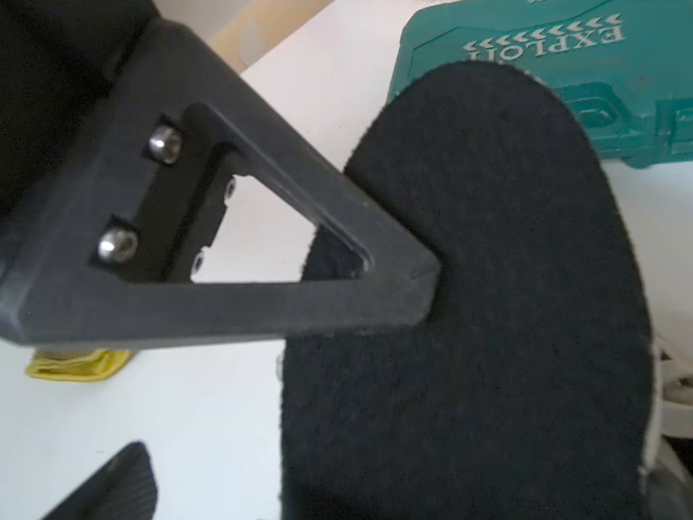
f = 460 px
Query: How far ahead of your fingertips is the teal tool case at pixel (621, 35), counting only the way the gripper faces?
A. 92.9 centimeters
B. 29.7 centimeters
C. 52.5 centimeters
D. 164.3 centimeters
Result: B
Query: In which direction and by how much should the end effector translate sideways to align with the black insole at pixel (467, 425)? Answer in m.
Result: right 0.020 meters
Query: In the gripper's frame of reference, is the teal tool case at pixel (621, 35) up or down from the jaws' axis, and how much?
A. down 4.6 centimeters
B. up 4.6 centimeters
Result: B
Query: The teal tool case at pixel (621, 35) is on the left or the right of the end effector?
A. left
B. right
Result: B
